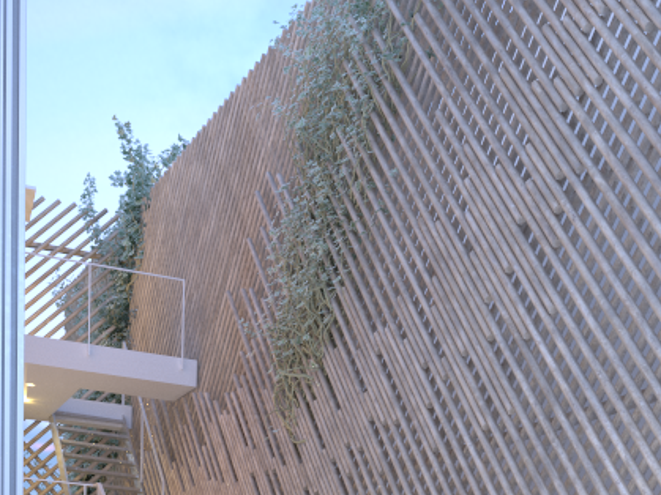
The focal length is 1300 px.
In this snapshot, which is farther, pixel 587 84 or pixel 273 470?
pixel 273 470

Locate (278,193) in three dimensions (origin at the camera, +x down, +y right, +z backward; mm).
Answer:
(-249, -267, -7807)

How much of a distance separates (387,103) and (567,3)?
156cm

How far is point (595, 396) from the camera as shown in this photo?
4.50m

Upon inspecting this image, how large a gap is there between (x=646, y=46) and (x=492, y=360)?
1184 mm

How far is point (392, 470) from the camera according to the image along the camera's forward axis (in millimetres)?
6072

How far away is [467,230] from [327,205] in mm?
1603

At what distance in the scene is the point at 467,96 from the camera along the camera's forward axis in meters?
5.79

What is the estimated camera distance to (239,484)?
781cm

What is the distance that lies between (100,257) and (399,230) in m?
5.22

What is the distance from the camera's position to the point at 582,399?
15.3 feet

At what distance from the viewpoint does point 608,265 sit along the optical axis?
458 centimetres

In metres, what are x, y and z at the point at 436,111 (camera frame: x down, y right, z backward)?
(-0.51, 0.44, -6.04)

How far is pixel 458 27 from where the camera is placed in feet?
20.1

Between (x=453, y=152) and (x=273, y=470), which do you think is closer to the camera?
(x=453, y=152)

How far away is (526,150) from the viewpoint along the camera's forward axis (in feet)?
17.3

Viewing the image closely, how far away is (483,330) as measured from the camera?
5302 mm

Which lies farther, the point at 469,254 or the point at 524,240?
the point at 469,254

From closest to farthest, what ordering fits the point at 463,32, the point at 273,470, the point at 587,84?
1. the point at 587,84
2. the point at 463,32
3. the point at 273,470

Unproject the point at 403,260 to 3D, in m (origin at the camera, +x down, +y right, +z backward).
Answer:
(0.05, 0.31, -6.12)

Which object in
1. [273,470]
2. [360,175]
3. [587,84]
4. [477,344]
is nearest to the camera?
[587,84]

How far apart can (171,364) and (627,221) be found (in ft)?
16.0

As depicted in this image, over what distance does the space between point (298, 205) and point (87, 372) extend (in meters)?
2.12
